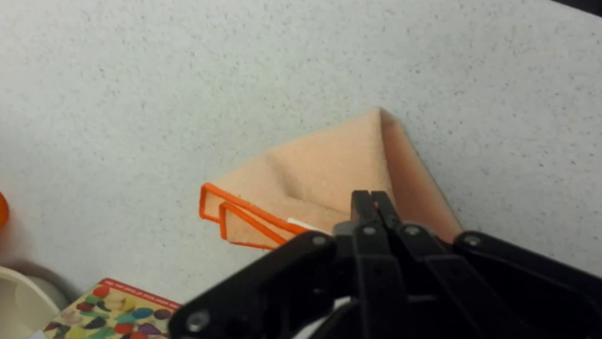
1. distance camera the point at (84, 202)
approx. 38.2 cm
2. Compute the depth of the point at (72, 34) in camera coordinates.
approx. 32.9 cm
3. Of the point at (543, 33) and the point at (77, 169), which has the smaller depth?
the point at (543, 33)
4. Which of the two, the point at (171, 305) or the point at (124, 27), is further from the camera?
the point at (171, 305)
